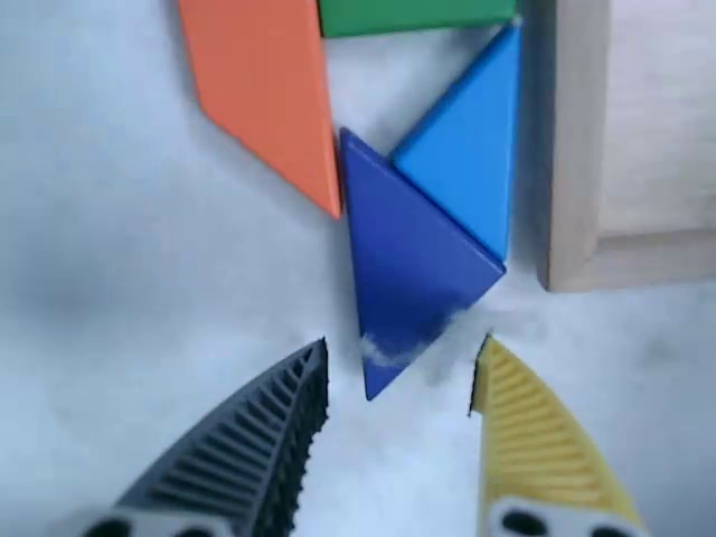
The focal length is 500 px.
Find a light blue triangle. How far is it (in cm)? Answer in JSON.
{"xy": [470, 157], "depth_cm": 10.5}
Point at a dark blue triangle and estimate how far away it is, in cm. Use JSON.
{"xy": [408, 263], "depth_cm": 11.4}
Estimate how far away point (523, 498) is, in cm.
8.0
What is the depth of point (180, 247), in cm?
12.2
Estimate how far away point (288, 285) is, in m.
0.126
